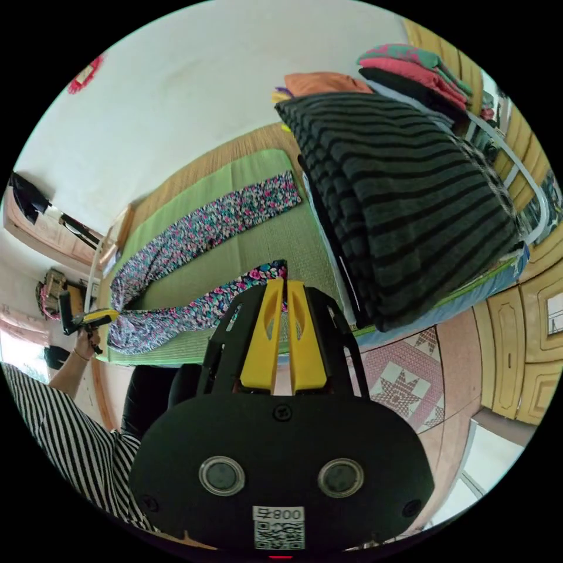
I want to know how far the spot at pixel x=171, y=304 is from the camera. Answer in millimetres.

Maybe 437 millimetres.

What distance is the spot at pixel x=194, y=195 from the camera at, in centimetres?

Looks like 55.0 centimetres.

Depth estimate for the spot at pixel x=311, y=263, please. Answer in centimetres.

Depth: 33.9 centimetres.

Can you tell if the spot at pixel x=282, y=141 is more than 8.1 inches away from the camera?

Yes

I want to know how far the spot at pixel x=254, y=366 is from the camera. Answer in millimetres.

Somewhere near 64 millimetres.

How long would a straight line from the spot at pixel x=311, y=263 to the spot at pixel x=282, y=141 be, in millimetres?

Around 552 millimetres, point to point.

